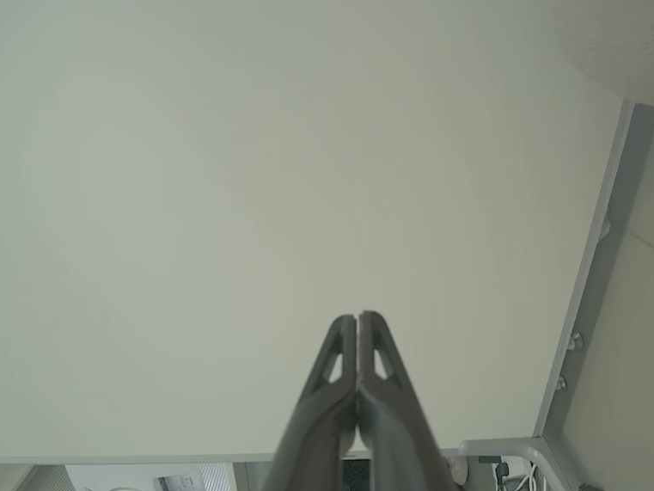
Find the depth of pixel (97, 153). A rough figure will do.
Around 64 cm
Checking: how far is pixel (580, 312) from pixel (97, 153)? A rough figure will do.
Around 90 cm
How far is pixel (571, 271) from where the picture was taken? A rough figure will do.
Around 72 cm
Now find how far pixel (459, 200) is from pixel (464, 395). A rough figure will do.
Around 40 cm
